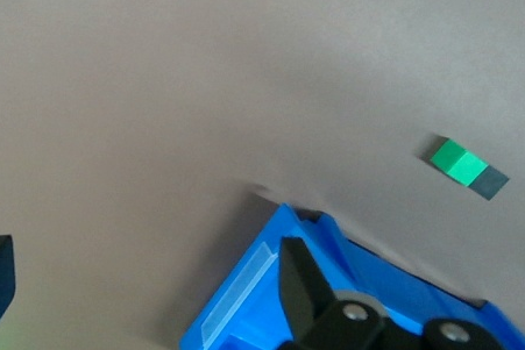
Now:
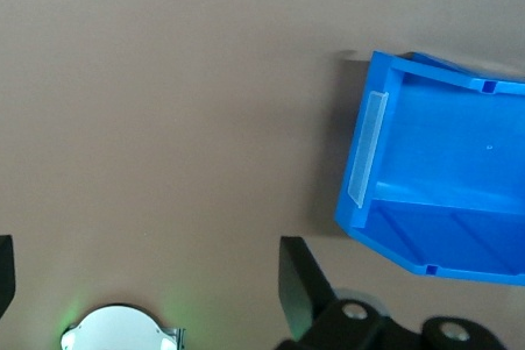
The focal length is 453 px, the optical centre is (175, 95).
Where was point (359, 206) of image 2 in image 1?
[204, 348]
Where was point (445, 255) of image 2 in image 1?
out of view
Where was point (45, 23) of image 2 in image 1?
out of view
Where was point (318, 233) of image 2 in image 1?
[162, 344]
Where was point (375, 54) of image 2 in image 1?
[283, 205]
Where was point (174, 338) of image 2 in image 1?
out of view
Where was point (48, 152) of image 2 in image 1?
out of view
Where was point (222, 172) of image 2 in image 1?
[87, 252]
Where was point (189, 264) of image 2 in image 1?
[18, 326]
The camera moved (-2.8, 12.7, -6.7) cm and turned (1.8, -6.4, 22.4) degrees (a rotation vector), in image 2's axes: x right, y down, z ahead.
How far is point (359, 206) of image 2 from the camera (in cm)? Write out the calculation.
In image 1: (204, 348)
Lens distortion: small
With the camera's turn undone = (204, 348) rotated by (-1.8, 6.4, -22.4) degrees = (357, 332)
Shift in y = 332 − 206 = 126 px
Pixels from centre = 332 − 95 = 237 px
Depth = (focal length × move down − pixels from centre × move ahead) / shift = (453 × 12.7 − 237 × (-6.7)) / 126 = (5753.1 − (-1587.9)) / 126 = 7341 / 126 = 58.3 cm
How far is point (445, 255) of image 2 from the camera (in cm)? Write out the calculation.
In image 1: out of view, so can't triangulate
Depth by eye ≈ 54.9 cm
